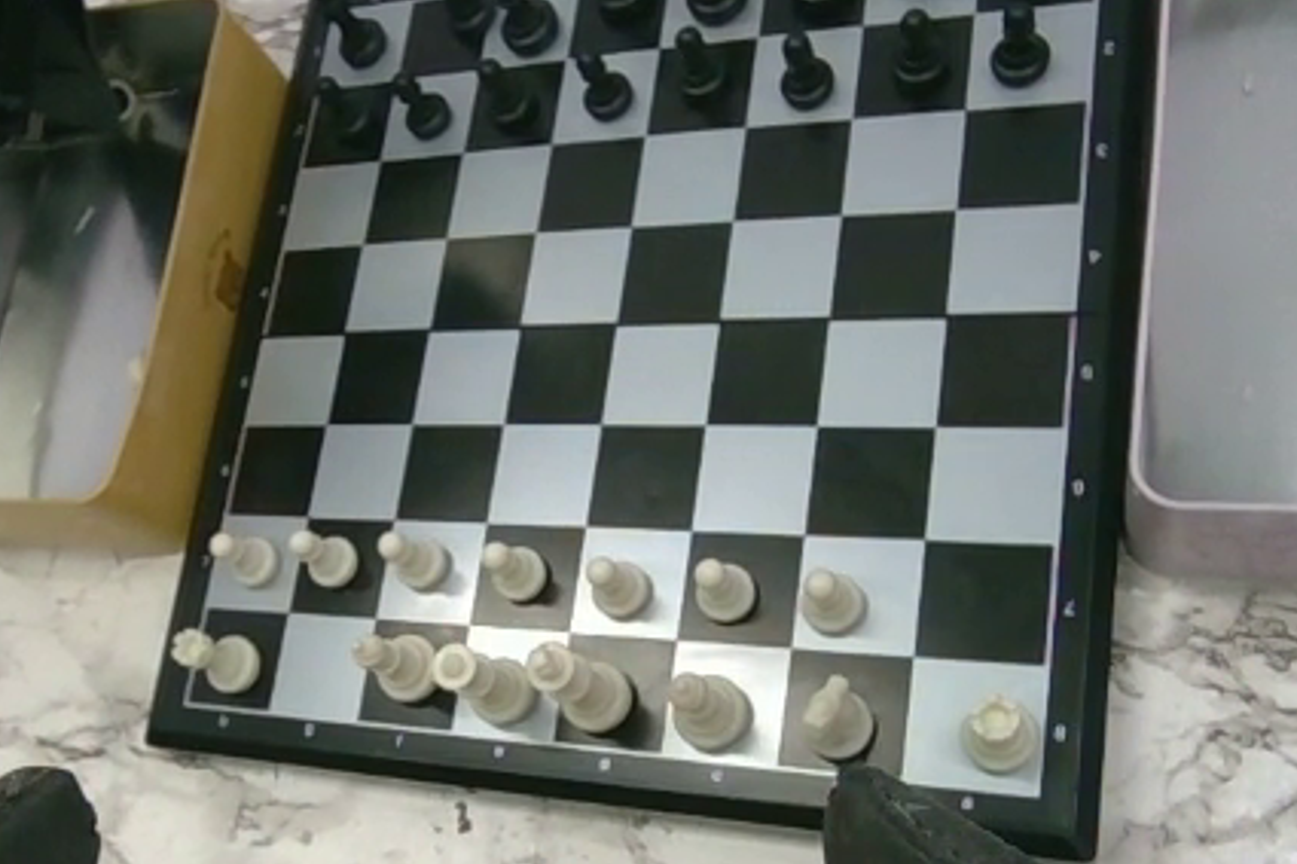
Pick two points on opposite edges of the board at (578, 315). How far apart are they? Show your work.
Real size ≈ 27.6 cm
Opposite edges: (253, 278), (1123, 377)
Size in pixels = √((1123 − 253)² + (377 − 278)²) = 876 px
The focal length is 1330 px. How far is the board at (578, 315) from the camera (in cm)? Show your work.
Depth = focal length × real size ÷ size in pixels = 1330 × 27.6 ÷ 876 = 41.9 cm
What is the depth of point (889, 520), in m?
0.350
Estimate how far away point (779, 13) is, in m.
0.401
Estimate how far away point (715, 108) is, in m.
0.401
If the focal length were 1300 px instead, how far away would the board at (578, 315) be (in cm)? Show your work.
Depth = focal length × real size ÷ size in pixels = 1300 × 27.6 ÷ 876 = 41.0 cm
